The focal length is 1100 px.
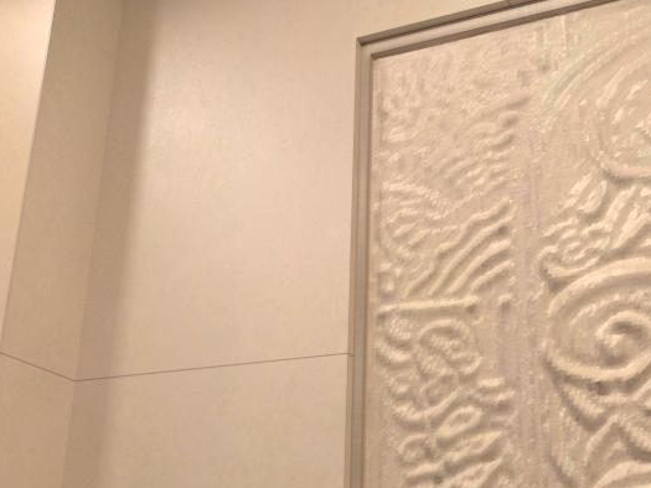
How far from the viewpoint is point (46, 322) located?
149 centimetres

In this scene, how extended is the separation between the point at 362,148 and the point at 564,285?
337 millimetres

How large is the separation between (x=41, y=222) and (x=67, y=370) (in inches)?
8.2

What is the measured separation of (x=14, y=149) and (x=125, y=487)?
495 mm

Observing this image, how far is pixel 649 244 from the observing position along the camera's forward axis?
48.9 inches

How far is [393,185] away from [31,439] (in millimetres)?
578

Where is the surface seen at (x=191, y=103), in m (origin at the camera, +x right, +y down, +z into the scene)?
(-0.20, -0.21, 1.61)

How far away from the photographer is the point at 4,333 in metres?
1.41

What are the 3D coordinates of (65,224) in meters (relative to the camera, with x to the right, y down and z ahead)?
(-0.37, -0.03, 1.55)

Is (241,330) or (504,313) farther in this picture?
(241,330)

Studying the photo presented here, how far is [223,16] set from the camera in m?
1.64

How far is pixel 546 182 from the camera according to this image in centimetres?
133

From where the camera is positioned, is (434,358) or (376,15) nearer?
(434,358)

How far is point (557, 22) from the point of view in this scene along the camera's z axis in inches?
54.8

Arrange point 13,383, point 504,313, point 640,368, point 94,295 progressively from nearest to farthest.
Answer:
1. point 640,368
2. point 504,313
3. point 13,383
4. point 94,295

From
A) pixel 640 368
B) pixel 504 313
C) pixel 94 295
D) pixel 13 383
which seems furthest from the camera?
pixel 94 295

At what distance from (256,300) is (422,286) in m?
0.22

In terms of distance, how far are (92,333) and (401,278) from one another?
463 millimetres

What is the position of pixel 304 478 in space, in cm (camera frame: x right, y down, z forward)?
(-3, 28, 131)

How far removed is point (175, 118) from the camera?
1612 mm

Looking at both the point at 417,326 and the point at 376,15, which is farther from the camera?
the point at 376,15

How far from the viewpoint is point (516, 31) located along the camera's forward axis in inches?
55.8

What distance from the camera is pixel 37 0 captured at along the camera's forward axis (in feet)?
5.32
